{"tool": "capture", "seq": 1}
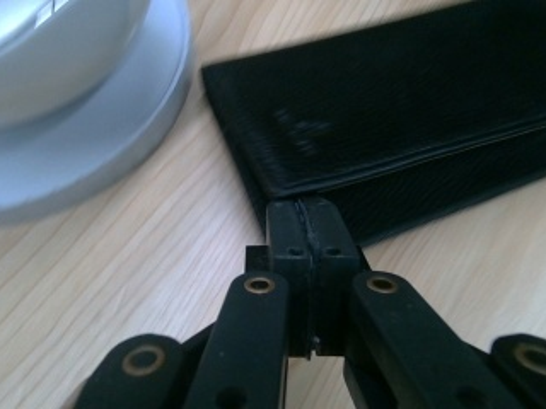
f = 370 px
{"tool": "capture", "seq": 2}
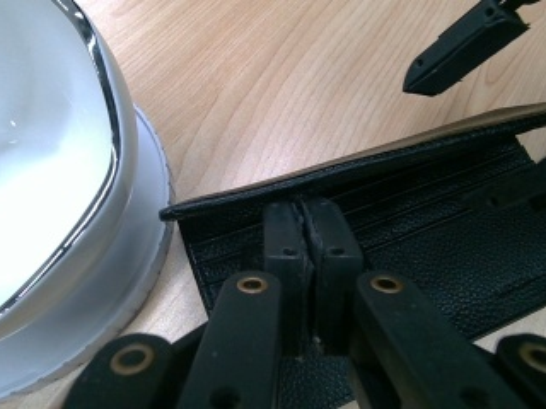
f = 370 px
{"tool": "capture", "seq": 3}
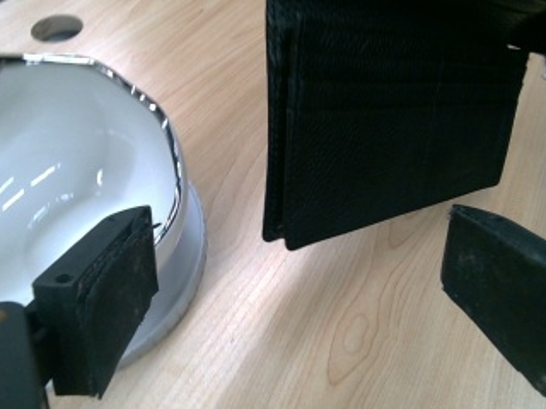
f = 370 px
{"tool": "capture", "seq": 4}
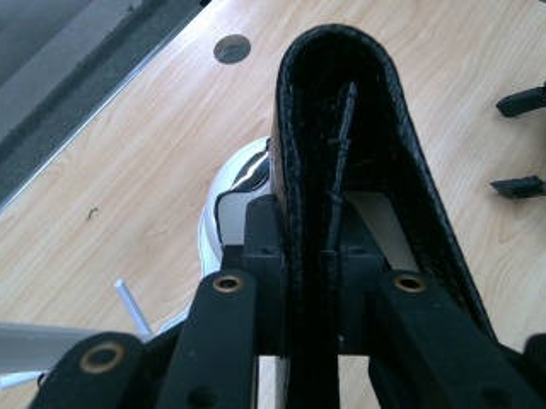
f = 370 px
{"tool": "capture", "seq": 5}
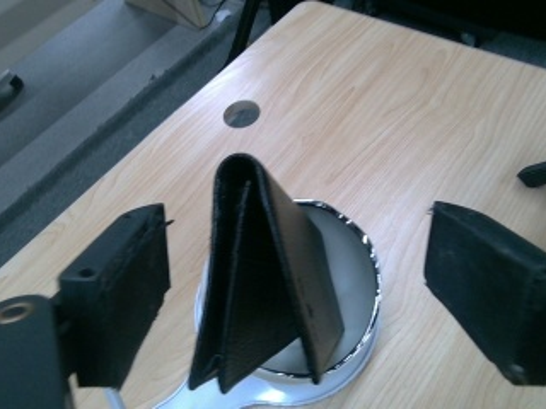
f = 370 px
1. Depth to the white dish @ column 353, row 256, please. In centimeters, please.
Depth: 30.1 cm.
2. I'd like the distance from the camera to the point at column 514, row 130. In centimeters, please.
Somewhere near 41.0 cm.
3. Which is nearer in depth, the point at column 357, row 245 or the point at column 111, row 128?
Closer: the point at column 357, row 245
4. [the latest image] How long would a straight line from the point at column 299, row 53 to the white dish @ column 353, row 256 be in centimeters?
They're about 34.4 cm apart.
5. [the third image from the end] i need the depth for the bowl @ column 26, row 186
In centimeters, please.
That's 21.2 cm.
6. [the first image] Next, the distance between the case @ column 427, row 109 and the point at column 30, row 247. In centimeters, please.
About 16.1 cm.
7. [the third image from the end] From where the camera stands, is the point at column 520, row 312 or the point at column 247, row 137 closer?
Going with the point at column 520, row 312.
